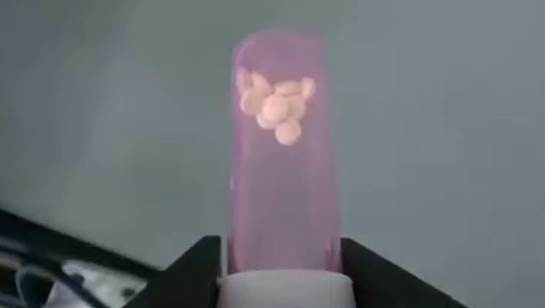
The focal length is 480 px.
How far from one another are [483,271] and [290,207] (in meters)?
0.263

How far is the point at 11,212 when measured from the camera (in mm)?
259

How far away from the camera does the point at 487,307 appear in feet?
1.108

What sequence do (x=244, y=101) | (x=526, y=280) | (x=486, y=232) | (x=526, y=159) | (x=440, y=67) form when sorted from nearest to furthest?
(x=244, y=101) → (x=440, y=67) → (x=526, y=159) → (x=486, y=232) → (x=526, y=280)

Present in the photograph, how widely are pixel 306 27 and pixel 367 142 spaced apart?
69 mm

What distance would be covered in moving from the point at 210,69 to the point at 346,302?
0.149m

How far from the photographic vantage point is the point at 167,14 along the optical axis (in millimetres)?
195

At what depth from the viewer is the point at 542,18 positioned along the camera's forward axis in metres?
0.208

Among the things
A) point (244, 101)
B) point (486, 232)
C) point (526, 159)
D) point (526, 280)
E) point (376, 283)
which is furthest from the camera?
point (526, 280)

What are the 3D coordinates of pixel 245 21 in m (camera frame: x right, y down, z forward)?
(-0.012, -0.054, 0.200)

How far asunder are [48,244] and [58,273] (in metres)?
0.017

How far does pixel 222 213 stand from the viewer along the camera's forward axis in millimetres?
268

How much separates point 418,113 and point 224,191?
0.343 ft

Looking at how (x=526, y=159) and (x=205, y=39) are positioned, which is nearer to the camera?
(x=205, y=39)

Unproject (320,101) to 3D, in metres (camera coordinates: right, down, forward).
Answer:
(0.010, -0.011, 0.107)

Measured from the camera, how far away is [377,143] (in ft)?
0.800

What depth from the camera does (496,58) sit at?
21.8cm

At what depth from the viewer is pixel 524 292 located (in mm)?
329

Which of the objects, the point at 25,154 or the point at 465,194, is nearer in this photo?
the point at 25,154

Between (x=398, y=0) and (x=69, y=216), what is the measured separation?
0.664 ft

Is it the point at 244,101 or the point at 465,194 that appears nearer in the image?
the point at 244,101

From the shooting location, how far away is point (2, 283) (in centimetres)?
27.7

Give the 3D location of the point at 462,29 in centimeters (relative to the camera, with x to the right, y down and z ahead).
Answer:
(7.8, -5.2, 20.8)
